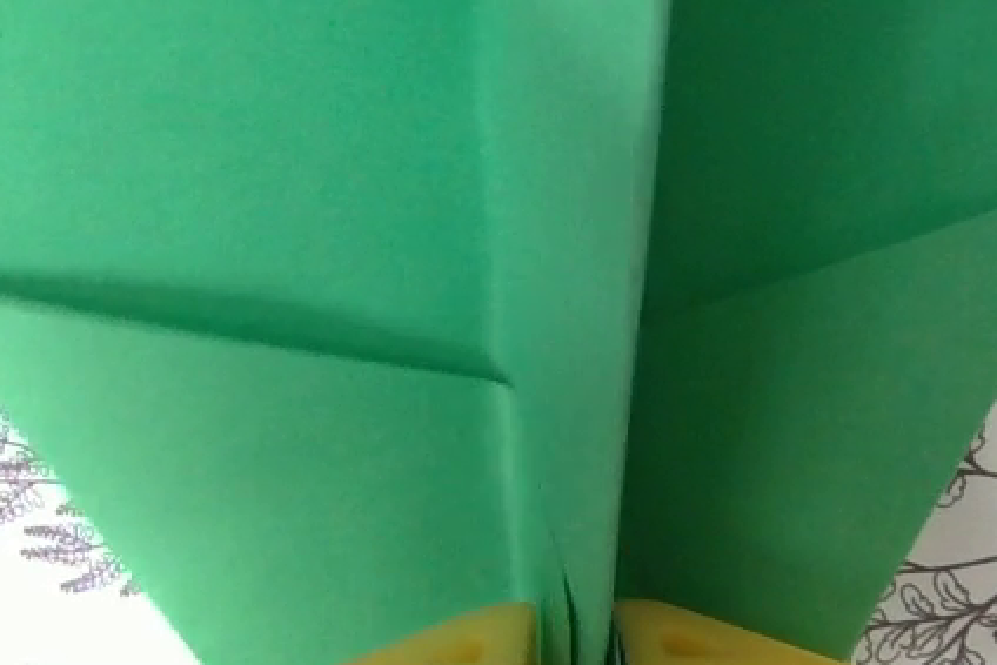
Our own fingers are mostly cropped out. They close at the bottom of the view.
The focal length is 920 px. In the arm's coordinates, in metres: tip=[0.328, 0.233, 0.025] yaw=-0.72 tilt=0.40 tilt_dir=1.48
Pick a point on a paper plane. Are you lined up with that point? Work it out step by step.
Paper plane: at (323, 151)
Going straight down, the gripper lands at: (573, 640)
Offset right in the picture ≈ -0.017 m
Offset up in the picture ≈ 0.049 m
Picture right, in the arm's axes = (cos(yaw), sin(yaw)) = (cos(-0.72), sin(-0.72)) = (0.752, -0.659)
Picture up, in the arm's axes = (-sin(yaw), cos(yaw)) = (0.659, 0.752)
Move = offset right × picture right + offset up × picture up = -0.017 × (0.752, -0.659) + 0.049 × (0.659, 0.752) = (0.020, 0.048) m
Target = tip + move = (0.328, 0.233) + (0.020, 0.048) = (0.348, 0.281) m
Distance to move = √(0.020² + 0.048²) = 0.052 m
Lined up (within 0.02 m)? 0.052 ≥ 0.02, so no
